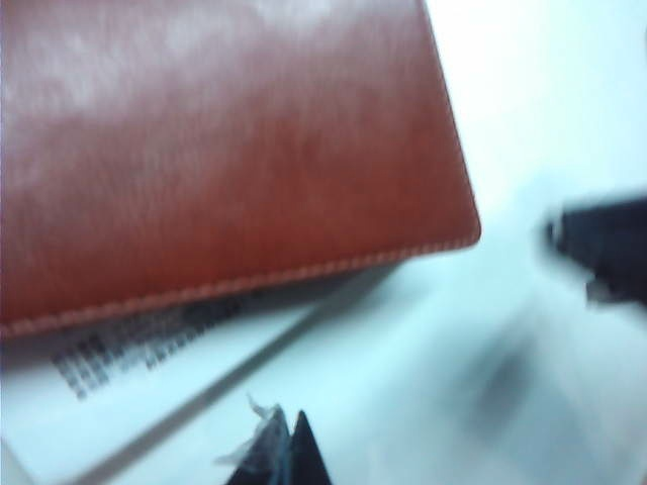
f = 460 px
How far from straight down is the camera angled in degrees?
30°.
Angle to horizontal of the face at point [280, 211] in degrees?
5°.
